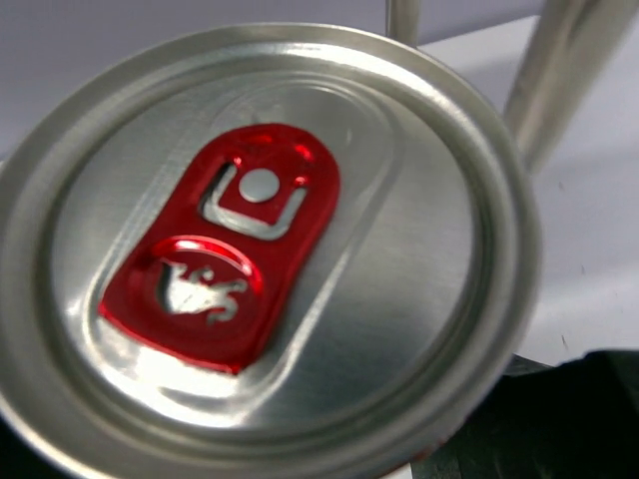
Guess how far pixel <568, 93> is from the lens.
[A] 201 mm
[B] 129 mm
B
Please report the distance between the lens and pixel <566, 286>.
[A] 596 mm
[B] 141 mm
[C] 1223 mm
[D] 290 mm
D
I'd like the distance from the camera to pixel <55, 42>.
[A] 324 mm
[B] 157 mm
A
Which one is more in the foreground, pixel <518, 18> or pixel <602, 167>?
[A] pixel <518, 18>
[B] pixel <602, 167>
B
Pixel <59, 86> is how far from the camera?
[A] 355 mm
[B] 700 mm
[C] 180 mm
A
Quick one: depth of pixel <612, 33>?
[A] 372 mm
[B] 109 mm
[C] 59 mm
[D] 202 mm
B
